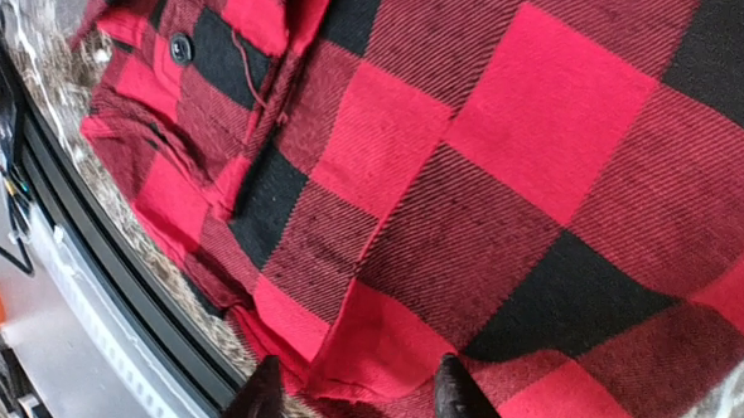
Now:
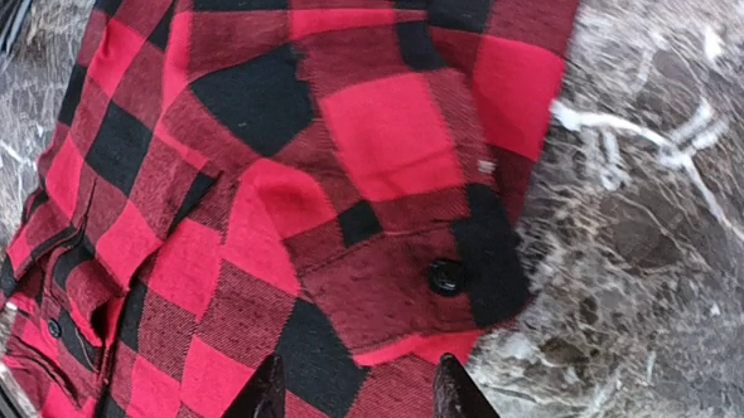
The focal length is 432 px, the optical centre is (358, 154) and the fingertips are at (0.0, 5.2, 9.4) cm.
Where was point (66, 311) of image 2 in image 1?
[212, 11]
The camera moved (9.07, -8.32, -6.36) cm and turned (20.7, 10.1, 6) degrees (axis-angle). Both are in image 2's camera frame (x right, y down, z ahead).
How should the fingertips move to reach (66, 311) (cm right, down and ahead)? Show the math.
Match in image 1: (212, 11)
Lens distortion: too large to triangulate
Estimated depth ≈ 19.7 cm
Right of the camera ≈ -16.7 cm
Down from the camera ≈ 9.0 cm
Offset = (right, down, depth) - fingertips = (-16.7, 9.0, 19.7) - (0.0, 5.2, 9.4) = (-16.7, 3.8, 10.3) cm
Between the fingers? no
